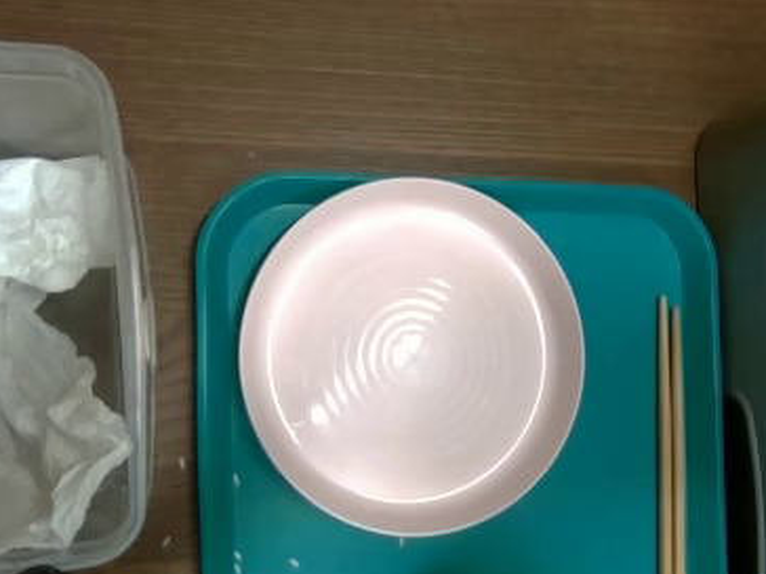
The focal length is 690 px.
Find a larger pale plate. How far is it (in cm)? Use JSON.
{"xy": [411, 326], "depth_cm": 37.6}
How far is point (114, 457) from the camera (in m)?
0.236
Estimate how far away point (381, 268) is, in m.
0.371
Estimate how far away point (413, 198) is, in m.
0.364
